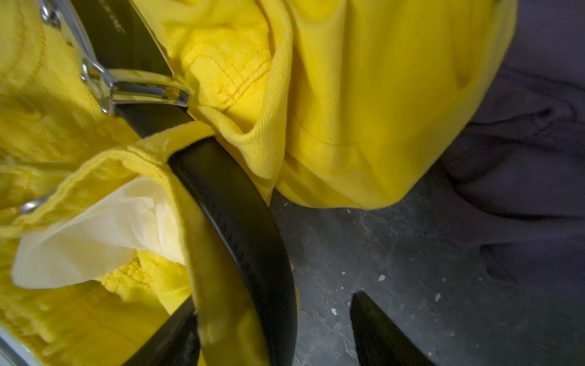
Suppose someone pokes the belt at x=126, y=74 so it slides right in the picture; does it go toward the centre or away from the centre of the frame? Toward the centre.
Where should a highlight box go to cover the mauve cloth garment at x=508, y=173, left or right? Right.
